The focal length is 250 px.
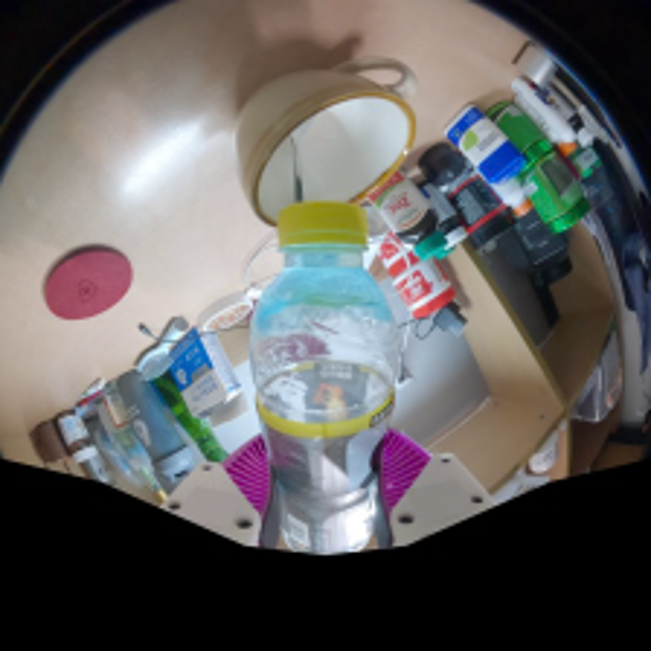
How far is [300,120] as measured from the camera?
0.071m

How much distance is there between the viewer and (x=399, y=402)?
62.7 cm

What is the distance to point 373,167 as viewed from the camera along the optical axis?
0.136m

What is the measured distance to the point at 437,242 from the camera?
0.248 metres

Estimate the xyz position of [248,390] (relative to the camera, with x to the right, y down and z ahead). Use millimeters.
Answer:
(-207, 176, 633)

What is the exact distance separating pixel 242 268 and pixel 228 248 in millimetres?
65

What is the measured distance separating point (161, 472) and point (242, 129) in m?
0.497

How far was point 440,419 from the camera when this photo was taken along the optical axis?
0.621 metres

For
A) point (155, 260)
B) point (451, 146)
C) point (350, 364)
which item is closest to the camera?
point (350, 364)

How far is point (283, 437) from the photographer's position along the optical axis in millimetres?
95

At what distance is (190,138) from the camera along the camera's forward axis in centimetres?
10.1

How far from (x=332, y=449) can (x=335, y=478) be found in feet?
0.065

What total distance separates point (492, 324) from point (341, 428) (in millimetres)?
443

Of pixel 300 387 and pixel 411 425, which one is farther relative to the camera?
pixel 411 425

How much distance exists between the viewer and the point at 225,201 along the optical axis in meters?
0.180

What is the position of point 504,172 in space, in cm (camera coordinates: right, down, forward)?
(19.3, -16.4, 18.4)

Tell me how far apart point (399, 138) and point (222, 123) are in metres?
0.106

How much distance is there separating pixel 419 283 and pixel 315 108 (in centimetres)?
40.4

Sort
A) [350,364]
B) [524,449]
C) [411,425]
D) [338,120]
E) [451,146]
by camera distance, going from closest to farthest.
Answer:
[350,364] < [338,120] < [451,146] < [524,449] < [411,425]

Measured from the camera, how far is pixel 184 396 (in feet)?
1.345

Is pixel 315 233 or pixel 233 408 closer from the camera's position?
pixel 315 233

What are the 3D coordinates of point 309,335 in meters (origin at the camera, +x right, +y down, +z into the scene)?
(-0.006, 0.004, 0.085)

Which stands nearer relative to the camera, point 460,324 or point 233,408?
point 233,408
